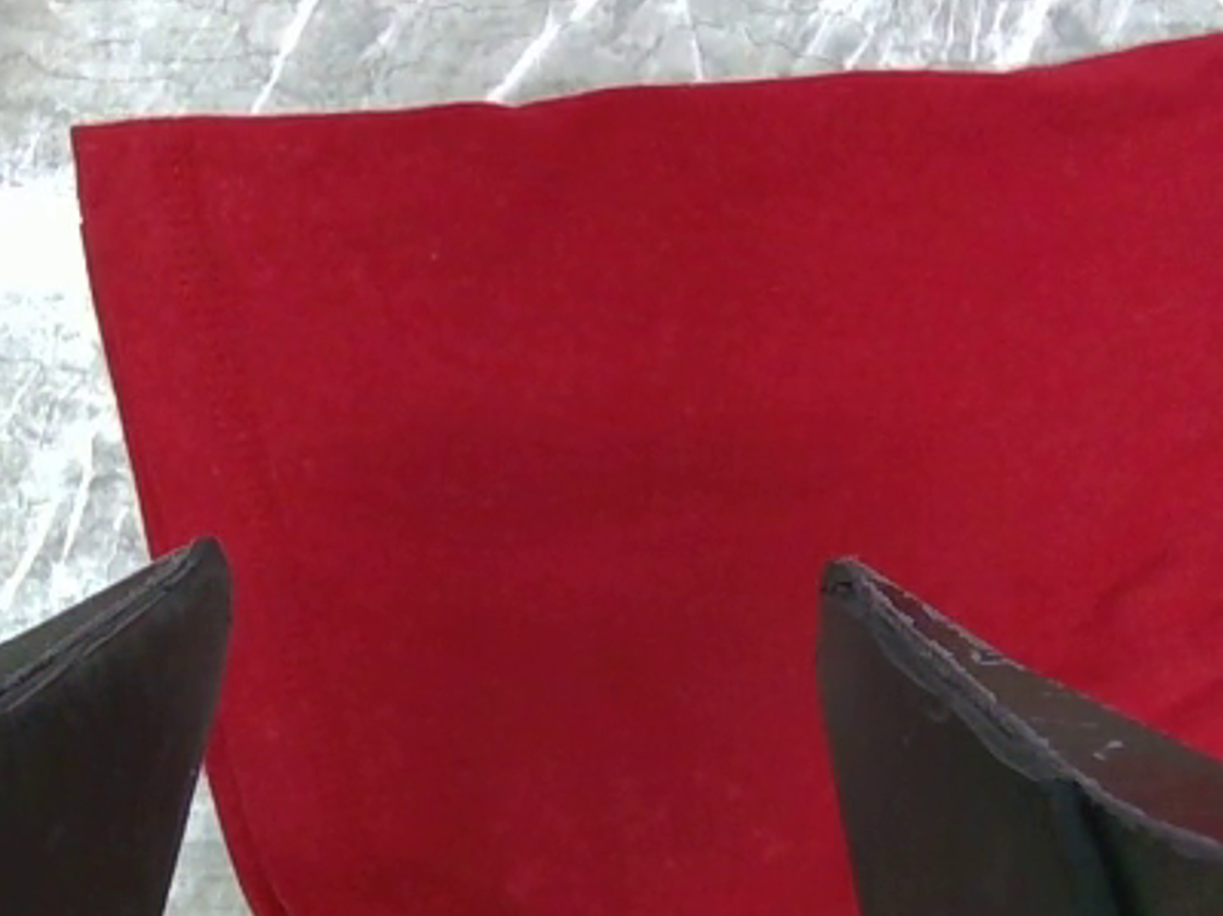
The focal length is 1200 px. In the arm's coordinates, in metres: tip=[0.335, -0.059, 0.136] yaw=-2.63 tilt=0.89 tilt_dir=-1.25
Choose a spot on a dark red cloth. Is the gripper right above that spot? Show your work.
Dark red cloth: pixel (1144, 347)
Spot straight below the gripper: (421, 510)
Offset right in the image ≈ 0.180 m
Offset up in the image ≈ 0.041 m
Image right, in the arm's axes = (cos(yaw), sin(yaw)) = (cos(-2.63), sin(-2.63)) = (-0.872, -0.490)
Image up, in the arm's axes = (-sin(yaw), cos(yaw)) = (0.490, -0.872)
Move = offset right × image right + offset up × image up = 0.180 × (-0.872, -0.490) + 0.041 × (0.490, -0.872) = (-0.137, -0.124) m
Goal = tip + move = (0.335, -0.059) + (-0.137, -0.124) = (0.198, -0.183) m
Length of the move = √((-0.137)² + (-0.124)²) = 0.185 m
Lined up (within 0.02 m)? 0.185 ≥ 0.02, so no
